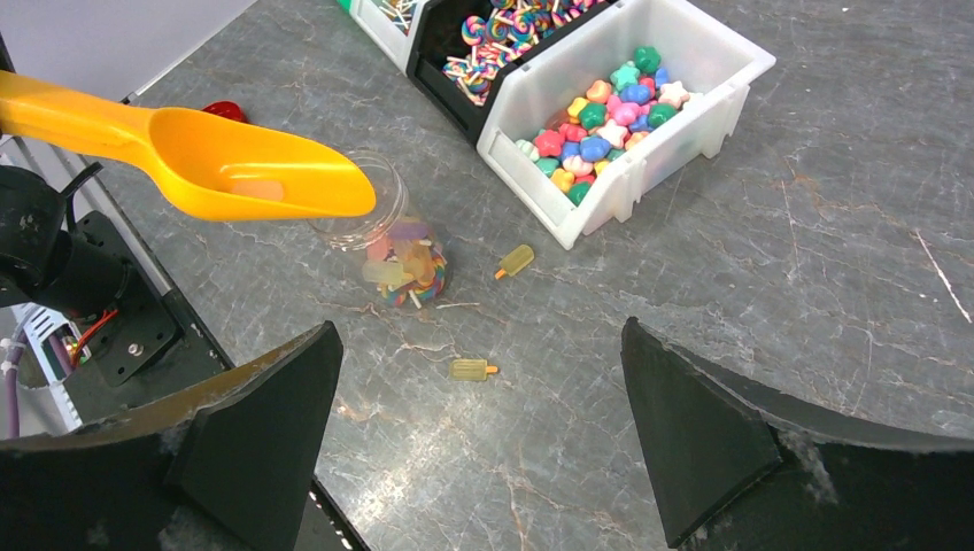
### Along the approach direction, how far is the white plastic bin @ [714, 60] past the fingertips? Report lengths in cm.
27.0 cm.

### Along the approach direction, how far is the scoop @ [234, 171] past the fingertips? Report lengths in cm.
14.1 cm.

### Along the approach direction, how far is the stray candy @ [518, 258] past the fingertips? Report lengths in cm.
17.5 cm.

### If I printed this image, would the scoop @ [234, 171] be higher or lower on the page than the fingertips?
Higher.

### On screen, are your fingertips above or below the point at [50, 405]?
Above.

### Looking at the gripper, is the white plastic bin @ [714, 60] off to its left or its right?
Right.

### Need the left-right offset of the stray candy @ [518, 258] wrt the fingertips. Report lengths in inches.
Right 1.1 in.

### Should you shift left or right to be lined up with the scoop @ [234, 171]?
Left.

